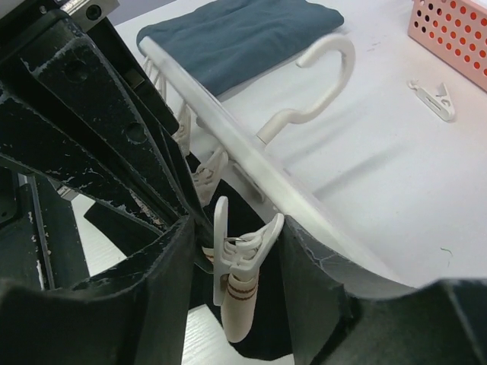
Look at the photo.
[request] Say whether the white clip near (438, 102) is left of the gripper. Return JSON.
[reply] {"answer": false}
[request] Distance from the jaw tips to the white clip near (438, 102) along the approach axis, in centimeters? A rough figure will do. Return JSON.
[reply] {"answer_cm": 23}
